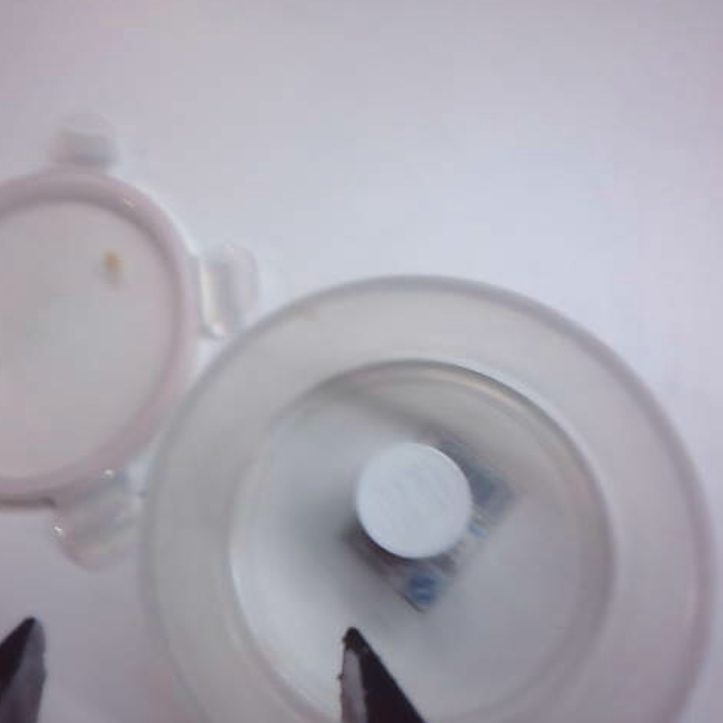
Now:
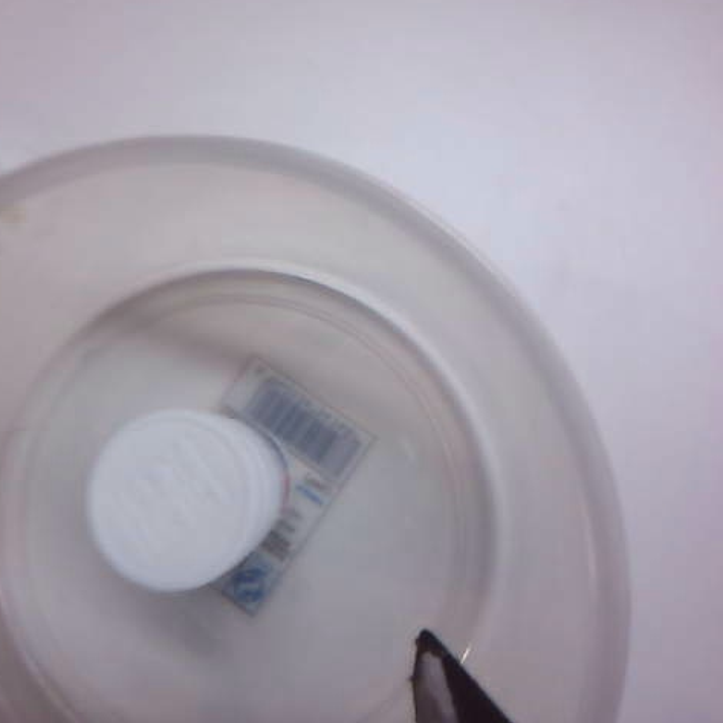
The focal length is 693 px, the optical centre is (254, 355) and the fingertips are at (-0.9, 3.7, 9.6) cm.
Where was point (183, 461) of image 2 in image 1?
[420, 477]
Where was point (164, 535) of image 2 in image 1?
[405, 523]
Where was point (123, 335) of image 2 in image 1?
[334, 399]
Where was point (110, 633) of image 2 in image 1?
[311, 614]
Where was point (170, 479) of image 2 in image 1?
[411, 487]
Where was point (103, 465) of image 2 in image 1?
[366, 474]
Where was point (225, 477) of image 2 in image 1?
[449, 491]
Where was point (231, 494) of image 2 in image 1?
[452, 502]
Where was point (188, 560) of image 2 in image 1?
[420, 540]
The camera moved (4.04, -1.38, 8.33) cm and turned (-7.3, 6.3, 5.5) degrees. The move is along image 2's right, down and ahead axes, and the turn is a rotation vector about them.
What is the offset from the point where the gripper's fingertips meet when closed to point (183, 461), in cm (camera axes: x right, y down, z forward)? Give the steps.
Same point in image 1: (420, 477)
Lens distortion: small
Without the rotation = (420, 477) rotated by (7.3, -6.3, -5.5) degrees = (346, 374)
Disparity in x = 346 - 183 = 163 px
Pixels from centre = 346 - 254 = 92 px
Depth = (focal length * move right - pixels from centre * move ahead) / disparity = (693 * 4.04 - 92 * 8.33) / 163 = (2799.72 - 766.36) / 163 = 2033.36 / 163 = 12.5 cm
Right of the camera = (x - centre x) * depth / focal length = (183 - 254) * 12.5 / 693 = -1.3 cm
Down from the camera = (y - centre y) * depth / focal length = (461 - 355) * 12.5 / 693 = 1.9 cm
From the fingertips = (right, down, depth) - fingertips = (-1.3, 1.9, 12.5) - (-0.9, 3.7, 9.6) = (-0.4, -1.8, 2.9) cm
Between the fingers? no
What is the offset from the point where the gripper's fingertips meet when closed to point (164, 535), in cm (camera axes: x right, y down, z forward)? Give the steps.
Same point in image 1: (405, 523)
Lens distortion: small
Without the rotation = (405, 523) rotated by (7.3, -6.3, -5.5) degrees = (335, 419)
Disparity in x = 335 - 164 = 171 px
Pixels from centre = 335 - 254 = 81 px
Depth = (focal length * move right - pixels from centre * move ahead) / disparity = (693 * 4.04 - 81 * 8.33) / 171 = (2799.72 - 674.73) / 171 = 2124.99 / 171 = 12.4 cm
Right of the camera = (x - centre x) * depth / focal length = (164 - 254) * 12.4 / 693 = -1.6 cm
Down from the camera = (y - centre y) * depth / focal length = (535 - 355) * 12.4 / 693 = 3.2 cm
From the fingertips = (right, down, depth) - fingertips = (-1.6, 3.2, 12.4) - (-0.9, 3.7, 9.6) = (-0.7, -0.5, 2.8) cm
Between the fingers? no
